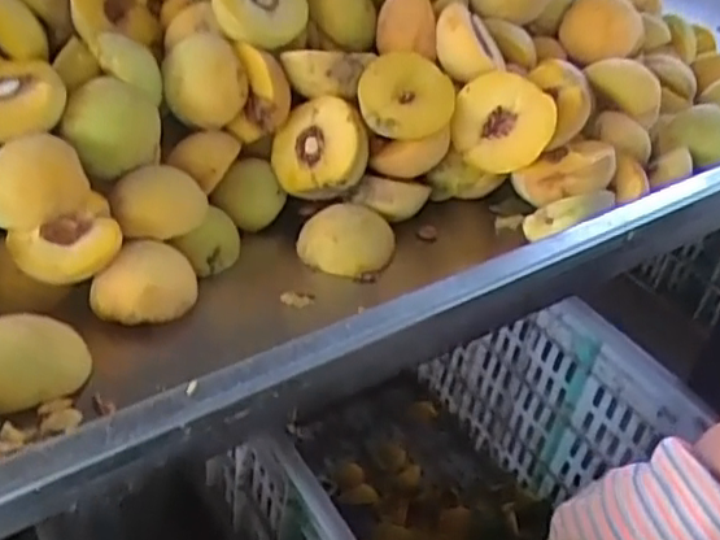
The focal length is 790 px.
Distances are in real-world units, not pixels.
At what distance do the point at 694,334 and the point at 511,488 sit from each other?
39.2 centimetres

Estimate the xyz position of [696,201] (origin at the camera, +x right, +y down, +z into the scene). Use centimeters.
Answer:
(23.0, -4.7, 54.7)

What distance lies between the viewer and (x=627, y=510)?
385 mm

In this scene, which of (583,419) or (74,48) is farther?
(583,419)

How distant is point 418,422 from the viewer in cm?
93.1

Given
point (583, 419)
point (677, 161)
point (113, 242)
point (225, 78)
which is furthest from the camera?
point (583, 419)

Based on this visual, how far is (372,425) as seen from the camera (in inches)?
36.37

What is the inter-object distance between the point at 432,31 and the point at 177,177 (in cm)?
23.6

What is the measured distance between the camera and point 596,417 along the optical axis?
75.3cm

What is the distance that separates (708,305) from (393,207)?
0.676 metres

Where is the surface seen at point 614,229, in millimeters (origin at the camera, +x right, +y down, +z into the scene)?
(164, -26, 513)

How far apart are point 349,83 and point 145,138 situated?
14.7 cm

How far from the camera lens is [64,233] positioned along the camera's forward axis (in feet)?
1.537

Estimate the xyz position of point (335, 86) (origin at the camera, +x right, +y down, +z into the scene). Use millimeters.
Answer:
(-18, -131, 561)

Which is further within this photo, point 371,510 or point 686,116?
point 371,510

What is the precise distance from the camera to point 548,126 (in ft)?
1.811

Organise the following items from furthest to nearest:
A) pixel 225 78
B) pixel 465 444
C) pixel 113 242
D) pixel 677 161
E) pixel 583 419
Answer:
pixel 465 444, pixel 583 419, pixel 677 161, pixel 225 78, pixel 113 242

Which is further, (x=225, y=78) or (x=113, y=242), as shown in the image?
(x=225, y=78)

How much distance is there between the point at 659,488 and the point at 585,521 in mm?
39

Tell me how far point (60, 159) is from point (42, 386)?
0.459 feet

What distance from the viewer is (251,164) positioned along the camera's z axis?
57.5 centimetres

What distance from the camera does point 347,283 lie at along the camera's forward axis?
540 mm

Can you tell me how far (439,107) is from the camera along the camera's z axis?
578 millimetres
